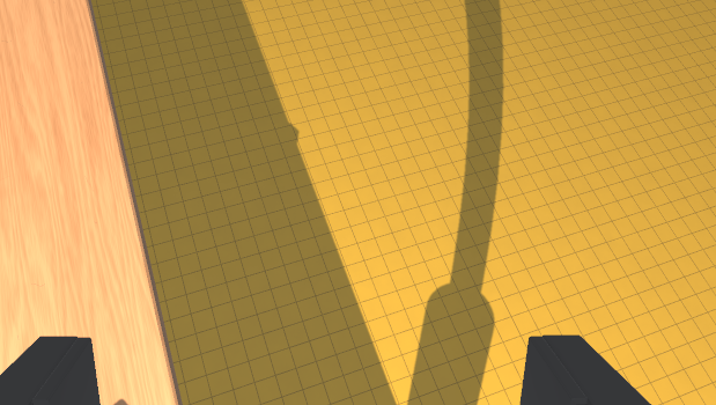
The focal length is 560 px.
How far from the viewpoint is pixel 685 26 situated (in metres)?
1.631

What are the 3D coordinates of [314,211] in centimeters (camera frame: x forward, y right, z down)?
(121.4, -9.7, 1.9)

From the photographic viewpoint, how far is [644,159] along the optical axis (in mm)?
1401

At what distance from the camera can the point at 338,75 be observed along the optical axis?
54.71 inches

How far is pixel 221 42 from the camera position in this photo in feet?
4.553

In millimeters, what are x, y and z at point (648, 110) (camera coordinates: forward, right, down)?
(1472, 732, -234)

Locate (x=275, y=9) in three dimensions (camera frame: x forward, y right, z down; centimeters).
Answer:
(146.0, -21.9, -51.1)

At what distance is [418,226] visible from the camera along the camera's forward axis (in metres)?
1.234

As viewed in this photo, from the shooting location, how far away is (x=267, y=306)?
1107 millimetres

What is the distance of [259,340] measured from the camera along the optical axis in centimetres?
107.5

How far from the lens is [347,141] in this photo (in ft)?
4.286

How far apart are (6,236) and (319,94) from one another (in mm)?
994

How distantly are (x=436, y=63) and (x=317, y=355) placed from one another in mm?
803

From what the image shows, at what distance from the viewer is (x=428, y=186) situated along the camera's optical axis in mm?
1282

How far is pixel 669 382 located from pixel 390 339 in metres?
0.558
